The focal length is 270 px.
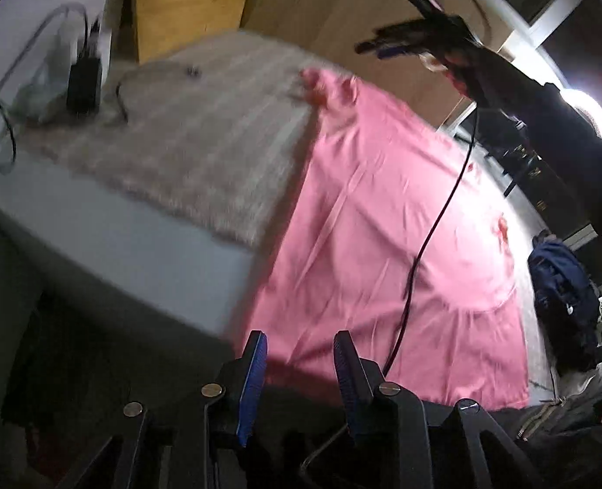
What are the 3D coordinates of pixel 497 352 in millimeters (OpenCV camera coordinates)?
(272, 142, 275)

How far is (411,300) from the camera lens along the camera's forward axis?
0.249m

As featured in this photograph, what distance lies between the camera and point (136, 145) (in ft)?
0.704

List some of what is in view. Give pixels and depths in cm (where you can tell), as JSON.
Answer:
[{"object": "bright lamp", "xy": [589, 112]}, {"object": "pink garment", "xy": [384, 234], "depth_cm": 28.1}, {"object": "dark blue garment", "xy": [562, 304]}, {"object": "checked cloth", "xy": [192, 147], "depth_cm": 23.9}, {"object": "dark sleeve", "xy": [558, 138]}]

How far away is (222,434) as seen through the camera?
0.188ft

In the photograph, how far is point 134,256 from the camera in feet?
0.555

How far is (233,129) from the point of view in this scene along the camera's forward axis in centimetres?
27.4

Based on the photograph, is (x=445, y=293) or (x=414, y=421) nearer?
(x=414, y=421)

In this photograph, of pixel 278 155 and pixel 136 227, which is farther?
pixel 278 155

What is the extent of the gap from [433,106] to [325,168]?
0.476 m

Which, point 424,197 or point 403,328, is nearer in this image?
point 403,328

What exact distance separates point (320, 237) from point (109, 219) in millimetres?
183

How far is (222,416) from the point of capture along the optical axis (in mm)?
62

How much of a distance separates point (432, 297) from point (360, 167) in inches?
7.09

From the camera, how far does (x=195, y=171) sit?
0.227m

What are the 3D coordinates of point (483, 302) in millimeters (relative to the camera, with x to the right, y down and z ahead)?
(254, 76, 306)

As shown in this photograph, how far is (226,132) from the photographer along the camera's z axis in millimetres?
267

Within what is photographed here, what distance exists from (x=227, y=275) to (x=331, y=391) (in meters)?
0.117
